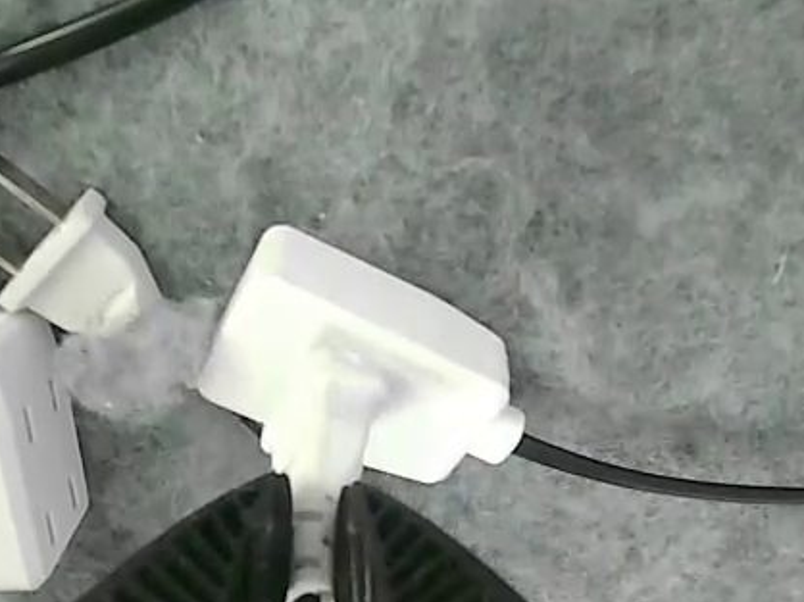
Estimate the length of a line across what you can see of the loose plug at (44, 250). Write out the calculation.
Actual size ≈ 2.1 cm
Edge pixels: (10, 275), (106, 207)
Apparent size = √((106 − 10)² + (275 − 207)²) = 118 px
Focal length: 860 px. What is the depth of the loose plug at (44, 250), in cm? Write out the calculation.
Distance = focal length × actual size / apparent size = 860 × 2.1 / 118 = 15.3 cm
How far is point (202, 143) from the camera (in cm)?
14.7
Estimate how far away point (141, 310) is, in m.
0.150
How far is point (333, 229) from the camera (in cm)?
15.4
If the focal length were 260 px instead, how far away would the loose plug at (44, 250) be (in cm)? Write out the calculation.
Distance = focal length × actual size / apparent size = 260 × 2.1 / 118 = 4.6 cm
